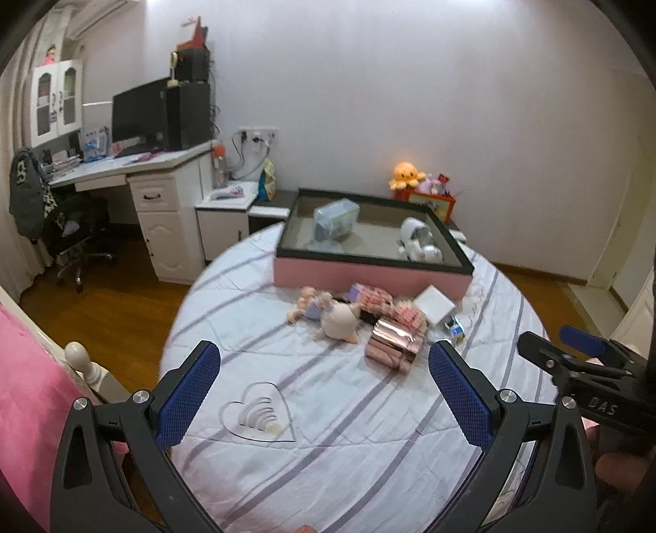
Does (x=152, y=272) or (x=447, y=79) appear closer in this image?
(x=447, y=79)

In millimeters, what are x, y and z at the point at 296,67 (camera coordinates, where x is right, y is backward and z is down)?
(-139, -1062, -1115)

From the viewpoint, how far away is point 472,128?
1.175 meters

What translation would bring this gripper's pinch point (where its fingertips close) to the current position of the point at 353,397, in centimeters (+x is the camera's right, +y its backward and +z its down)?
(3.0, -8.6, 8.6)

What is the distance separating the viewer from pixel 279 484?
14.3 cm

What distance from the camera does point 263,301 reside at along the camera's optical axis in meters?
0.310

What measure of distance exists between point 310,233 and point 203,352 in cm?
37.4

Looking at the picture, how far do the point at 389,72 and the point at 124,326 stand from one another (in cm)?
198.8

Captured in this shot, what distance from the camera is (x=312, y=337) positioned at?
0.273 metres

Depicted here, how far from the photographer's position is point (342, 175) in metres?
1.443

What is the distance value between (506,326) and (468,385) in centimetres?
32.2

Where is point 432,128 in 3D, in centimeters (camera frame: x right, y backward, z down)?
(65.0, -121.9, -83.4)

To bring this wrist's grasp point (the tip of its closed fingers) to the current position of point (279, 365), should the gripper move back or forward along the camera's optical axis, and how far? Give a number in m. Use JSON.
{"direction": "forward", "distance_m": 0.108}

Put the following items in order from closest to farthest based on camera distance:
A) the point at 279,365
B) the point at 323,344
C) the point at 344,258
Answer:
the point at 279,365, the point at 323,344, the point at 344,258

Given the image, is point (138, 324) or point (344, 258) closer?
point (344, 258)

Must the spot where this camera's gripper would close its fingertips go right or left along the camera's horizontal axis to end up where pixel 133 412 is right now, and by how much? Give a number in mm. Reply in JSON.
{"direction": "left", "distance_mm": 57}

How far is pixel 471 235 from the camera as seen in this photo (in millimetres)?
1606

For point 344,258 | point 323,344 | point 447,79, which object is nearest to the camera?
point 323,344

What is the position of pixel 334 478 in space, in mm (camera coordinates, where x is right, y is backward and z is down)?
(10, -151, 167)

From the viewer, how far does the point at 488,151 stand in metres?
1.241

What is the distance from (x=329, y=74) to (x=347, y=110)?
239 millimetres

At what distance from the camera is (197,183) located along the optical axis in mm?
1162

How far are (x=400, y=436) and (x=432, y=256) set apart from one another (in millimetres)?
258

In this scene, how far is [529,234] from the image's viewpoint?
153.6 centimetres

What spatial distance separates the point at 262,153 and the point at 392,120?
0.781 metres

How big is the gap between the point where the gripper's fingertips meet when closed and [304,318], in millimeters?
168

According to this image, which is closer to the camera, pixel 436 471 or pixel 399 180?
pixel 436 471
